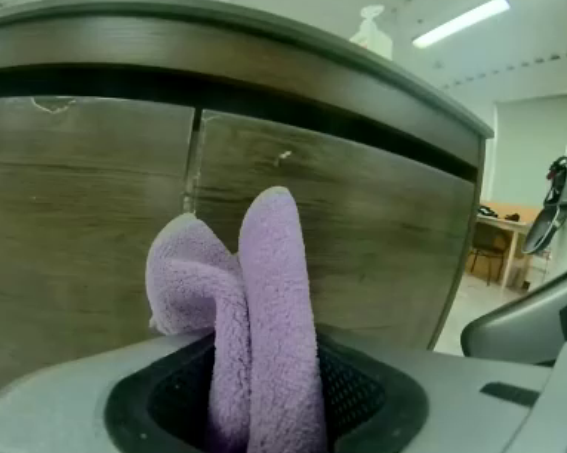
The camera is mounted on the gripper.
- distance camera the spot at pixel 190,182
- 17.0 centimeters.
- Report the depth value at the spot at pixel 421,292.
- 28.7 centimeters.
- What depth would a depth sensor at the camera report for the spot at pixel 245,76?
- 16.0 centimeters.
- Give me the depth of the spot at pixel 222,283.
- 8.5 centimeters.
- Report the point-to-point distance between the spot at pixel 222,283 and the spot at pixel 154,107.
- 15.5 centimeters.
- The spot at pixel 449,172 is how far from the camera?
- 26.7 centimeters.
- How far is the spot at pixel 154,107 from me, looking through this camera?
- 14.7 centimeters.
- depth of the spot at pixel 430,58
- 253.7 centimeters.
